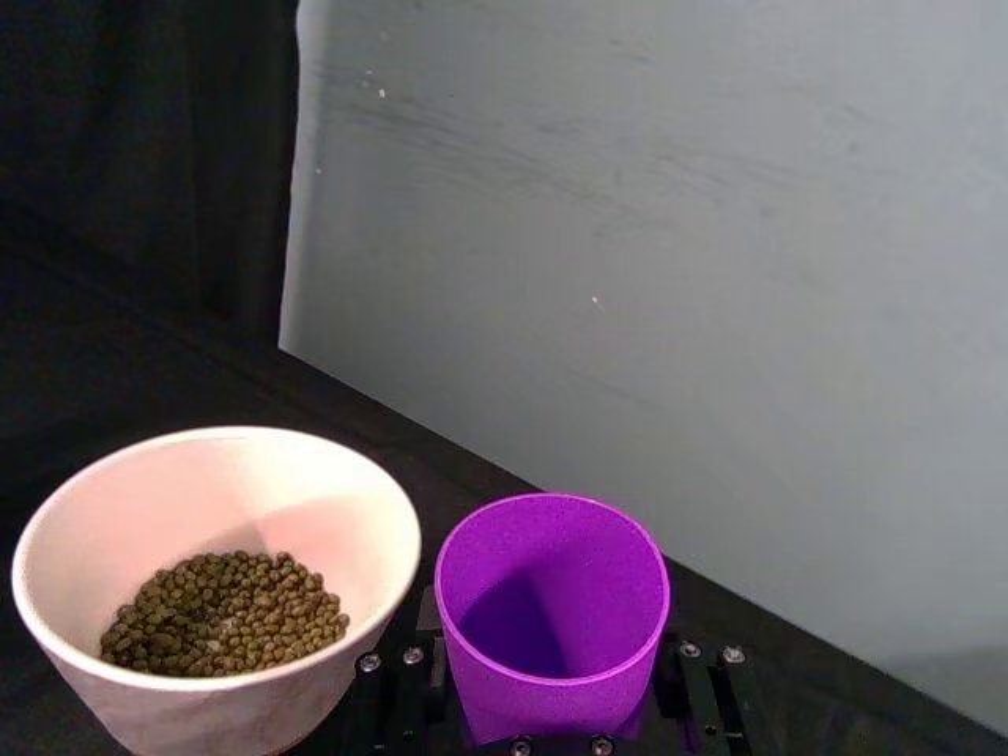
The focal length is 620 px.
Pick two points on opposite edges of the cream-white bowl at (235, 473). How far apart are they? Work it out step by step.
Actual span: about 13.1 cm
Edge pixels: (78, 696), (368, 458)
Apparent span = sqrt((368 - 78)^2 + (696 - 458)^2) = 375 px
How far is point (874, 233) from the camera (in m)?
0.539
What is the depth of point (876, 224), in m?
0.537
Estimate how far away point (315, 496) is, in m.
0.287
